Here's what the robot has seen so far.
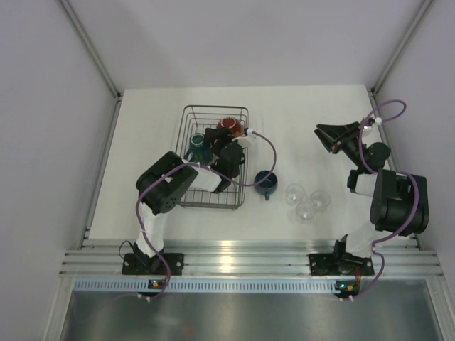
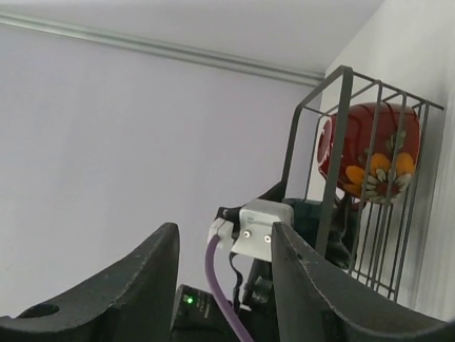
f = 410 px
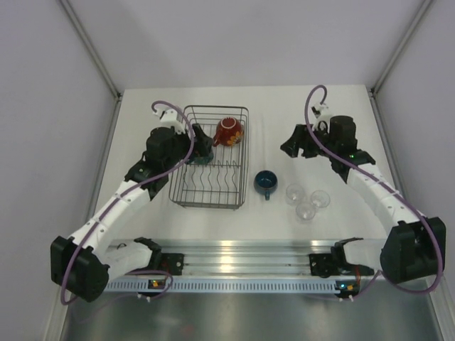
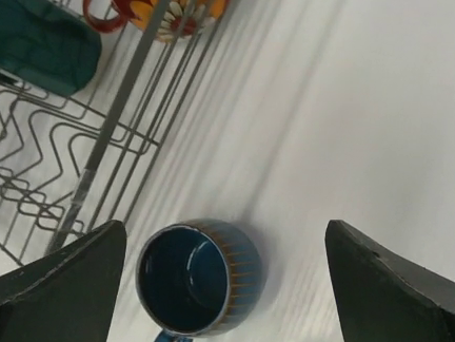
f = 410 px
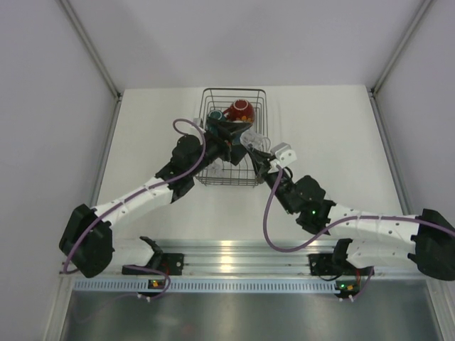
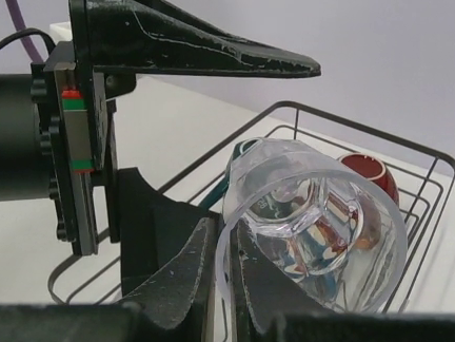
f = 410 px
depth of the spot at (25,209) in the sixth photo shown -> 571 mm, roughly.
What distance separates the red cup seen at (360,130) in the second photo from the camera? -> That's 408 mm.
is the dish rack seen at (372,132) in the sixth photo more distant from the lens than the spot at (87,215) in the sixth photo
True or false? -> true
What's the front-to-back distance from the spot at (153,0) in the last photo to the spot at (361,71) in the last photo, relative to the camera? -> 441 mm farther.
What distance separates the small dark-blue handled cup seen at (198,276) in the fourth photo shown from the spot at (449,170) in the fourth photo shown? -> approx 202 mm
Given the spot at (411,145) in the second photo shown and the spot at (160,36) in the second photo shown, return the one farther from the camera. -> Probably the spot at (160,36) in the second photo shown.
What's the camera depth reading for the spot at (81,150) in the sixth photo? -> Somewhere near 150 mm.
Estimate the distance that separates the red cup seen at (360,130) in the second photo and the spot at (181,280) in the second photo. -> About 669 mm apart.
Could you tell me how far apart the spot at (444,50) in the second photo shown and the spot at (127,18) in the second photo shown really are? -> It's about 675 mm.
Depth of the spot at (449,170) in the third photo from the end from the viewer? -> It's roughly 271 mm from the lens.
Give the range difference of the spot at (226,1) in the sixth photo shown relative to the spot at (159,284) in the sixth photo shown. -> 615 mm, approximately.
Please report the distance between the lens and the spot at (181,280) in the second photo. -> Around 961 mm.
